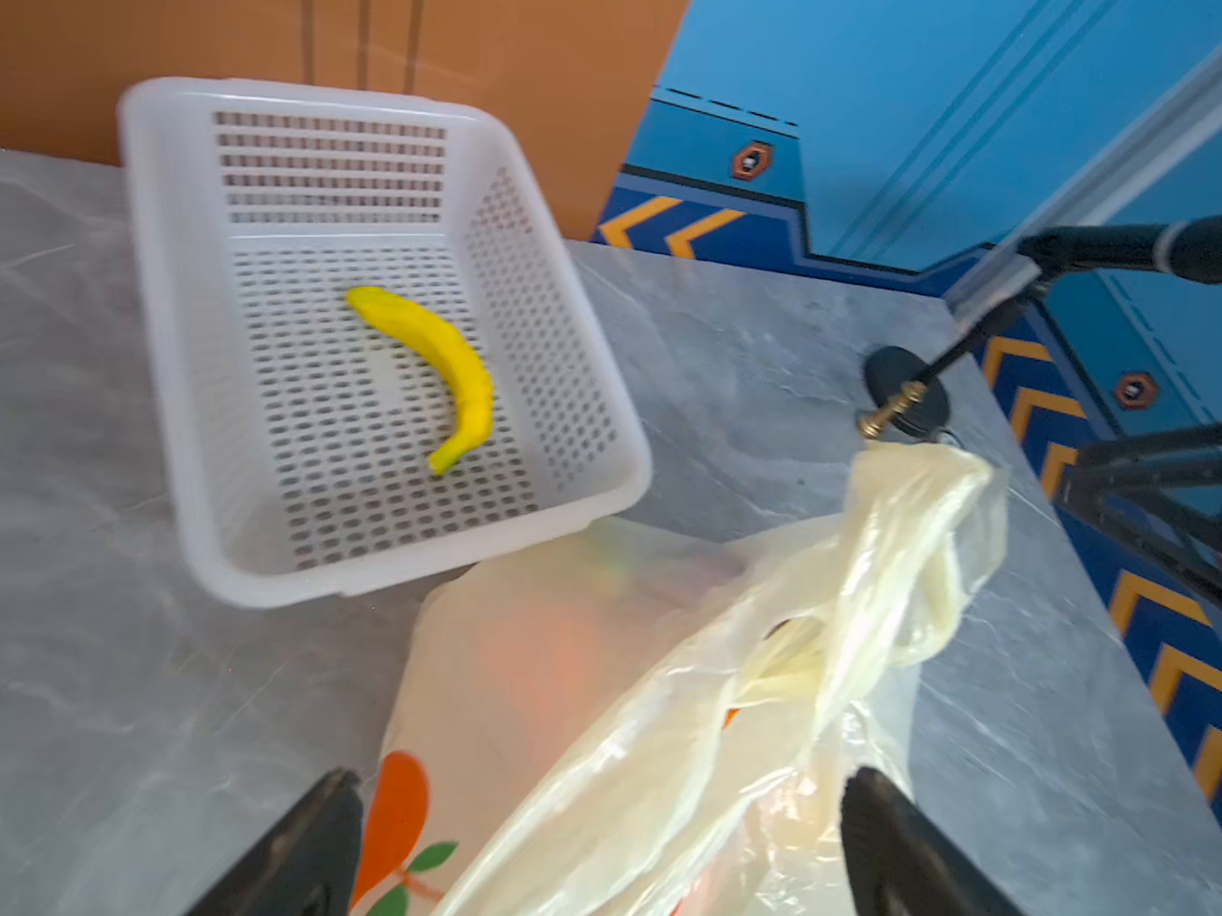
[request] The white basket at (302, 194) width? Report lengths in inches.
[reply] 10.3 inches
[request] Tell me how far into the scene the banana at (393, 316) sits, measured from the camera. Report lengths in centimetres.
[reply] 46.3 centimetres
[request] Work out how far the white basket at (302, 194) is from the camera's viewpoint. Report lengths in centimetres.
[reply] 48.0 centimetres
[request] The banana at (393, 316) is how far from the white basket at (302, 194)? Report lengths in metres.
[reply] 0.122 metres
